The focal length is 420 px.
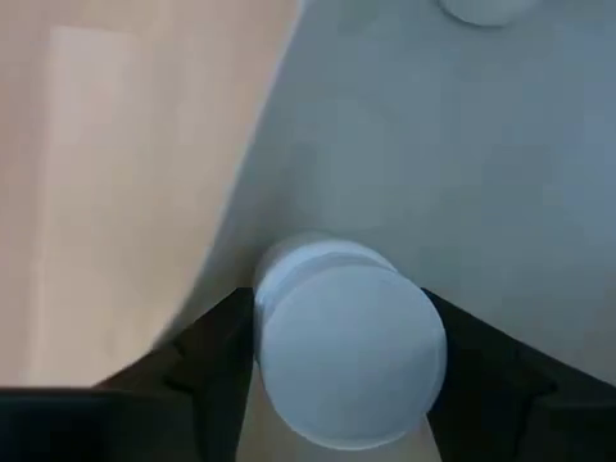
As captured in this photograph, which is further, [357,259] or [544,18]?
[544,18]

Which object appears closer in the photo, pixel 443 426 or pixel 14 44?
pixel 443 426

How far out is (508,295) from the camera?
0.156 meters

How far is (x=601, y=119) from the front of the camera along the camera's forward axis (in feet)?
0.500

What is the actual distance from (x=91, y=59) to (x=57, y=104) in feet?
0.067

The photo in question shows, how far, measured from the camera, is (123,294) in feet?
0.494

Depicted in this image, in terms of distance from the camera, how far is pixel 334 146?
0.480ft

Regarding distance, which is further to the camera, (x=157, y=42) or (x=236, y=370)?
(x=157, y=42)

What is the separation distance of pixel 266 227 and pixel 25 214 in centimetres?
9.0

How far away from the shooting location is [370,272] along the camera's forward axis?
7.7 cm

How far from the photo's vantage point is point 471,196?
0.152 meters

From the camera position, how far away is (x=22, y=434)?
34 mm

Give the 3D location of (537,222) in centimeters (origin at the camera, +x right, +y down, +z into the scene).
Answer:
(8.2, -0.3, 15.4)

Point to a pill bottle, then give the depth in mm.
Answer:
[349, 347], 77 mm

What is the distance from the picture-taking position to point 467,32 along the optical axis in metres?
0.147

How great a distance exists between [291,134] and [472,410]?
10.4 centimetres

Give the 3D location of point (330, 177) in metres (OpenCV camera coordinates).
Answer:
(0.008, -0.019, 0.146)

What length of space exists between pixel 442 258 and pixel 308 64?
0.083 meters
